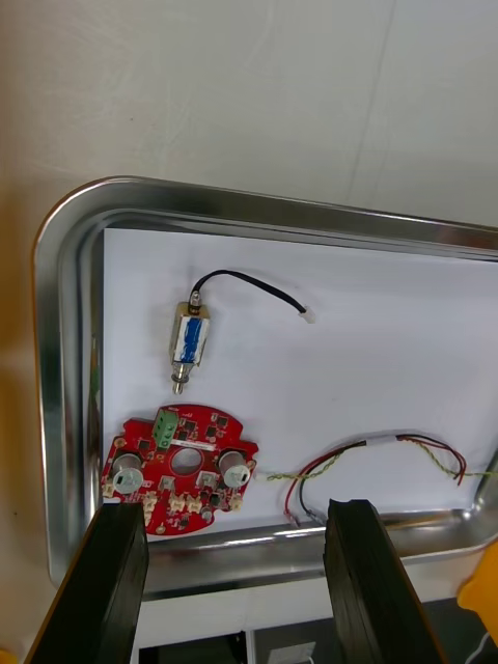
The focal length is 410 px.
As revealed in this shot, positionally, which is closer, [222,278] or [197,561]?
[222,278]

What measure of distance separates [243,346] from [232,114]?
4.60 inches

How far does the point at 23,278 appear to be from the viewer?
7.50 inches

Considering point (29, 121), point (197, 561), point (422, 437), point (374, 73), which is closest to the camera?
point (29, 121)

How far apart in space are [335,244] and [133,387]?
0.440 ft

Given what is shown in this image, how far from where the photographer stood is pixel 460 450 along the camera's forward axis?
12.36 inches

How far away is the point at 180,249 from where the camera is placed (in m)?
0.198

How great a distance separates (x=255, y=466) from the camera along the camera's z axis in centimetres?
27.0

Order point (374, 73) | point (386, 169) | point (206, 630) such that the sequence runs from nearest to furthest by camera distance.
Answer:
point (374, 73) < point (386, 169) < point (206, 630)

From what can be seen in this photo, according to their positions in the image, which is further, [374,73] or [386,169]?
[386,169]

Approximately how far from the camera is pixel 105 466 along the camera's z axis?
0.761 ft

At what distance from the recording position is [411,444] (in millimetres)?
297

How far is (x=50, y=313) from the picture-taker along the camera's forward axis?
17.0cm

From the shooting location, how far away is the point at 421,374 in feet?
0.885

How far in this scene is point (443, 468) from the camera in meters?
0.318

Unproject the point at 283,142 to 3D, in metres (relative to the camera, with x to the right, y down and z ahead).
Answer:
(0.021, -0.085, 0.192)

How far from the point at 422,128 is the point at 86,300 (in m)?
0.186

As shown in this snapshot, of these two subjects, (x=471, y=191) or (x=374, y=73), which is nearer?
(x=374, y=73)

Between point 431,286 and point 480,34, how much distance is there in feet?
0.414

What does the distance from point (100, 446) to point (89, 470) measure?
14 mm

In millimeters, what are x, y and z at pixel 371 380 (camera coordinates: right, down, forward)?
(85, 37, 262)

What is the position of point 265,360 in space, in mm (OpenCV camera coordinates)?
(15, 22, 237)

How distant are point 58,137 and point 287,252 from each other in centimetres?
11.8
